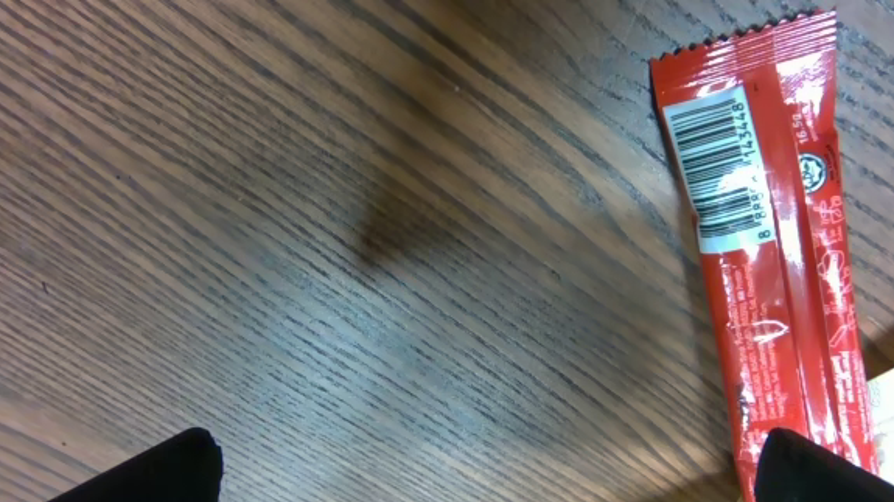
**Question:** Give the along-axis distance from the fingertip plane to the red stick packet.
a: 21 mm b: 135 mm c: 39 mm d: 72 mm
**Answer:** c

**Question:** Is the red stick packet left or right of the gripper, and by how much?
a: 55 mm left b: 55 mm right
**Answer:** b

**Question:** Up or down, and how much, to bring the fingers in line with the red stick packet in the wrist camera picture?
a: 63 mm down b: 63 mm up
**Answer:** b

